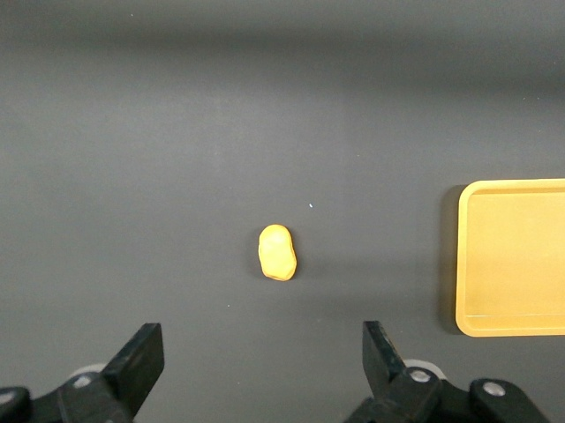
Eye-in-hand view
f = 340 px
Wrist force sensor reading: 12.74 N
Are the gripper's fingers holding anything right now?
No, there is nothing between the fingers.
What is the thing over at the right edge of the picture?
A yellow tray
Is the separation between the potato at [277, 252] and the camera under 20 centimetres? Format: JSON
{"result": false}
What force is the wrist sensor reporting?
The wrist force sensor reports 12.74 N.
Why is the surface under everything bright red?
It isn't red; it's grey.
